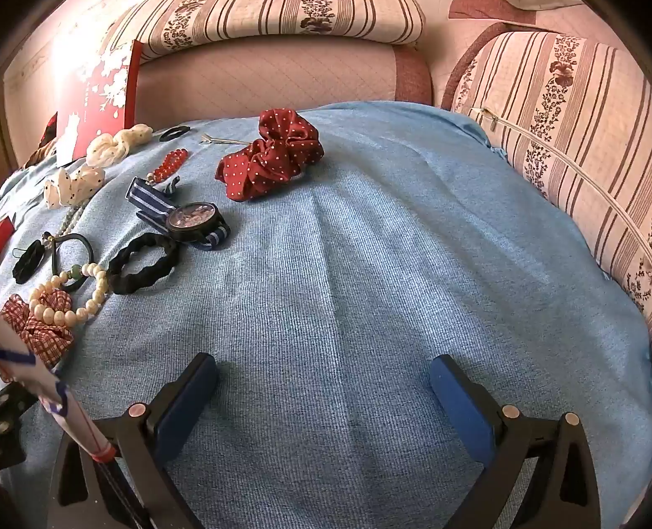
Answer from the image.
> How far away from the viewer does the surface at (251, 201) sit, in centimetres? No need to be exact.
19
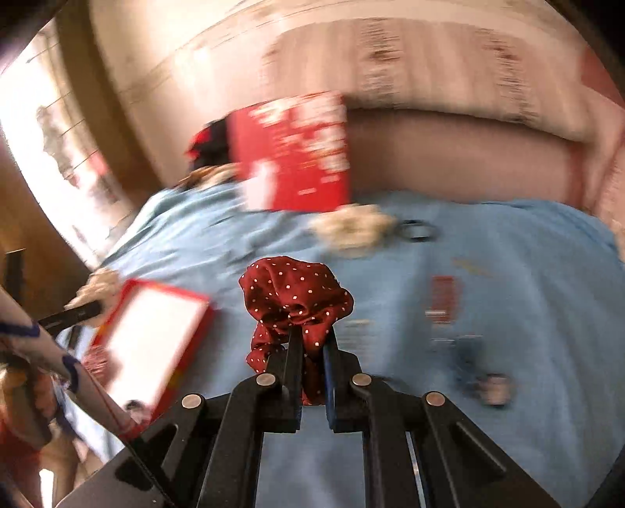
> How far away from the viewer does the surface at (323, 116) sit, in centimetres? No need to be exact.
36
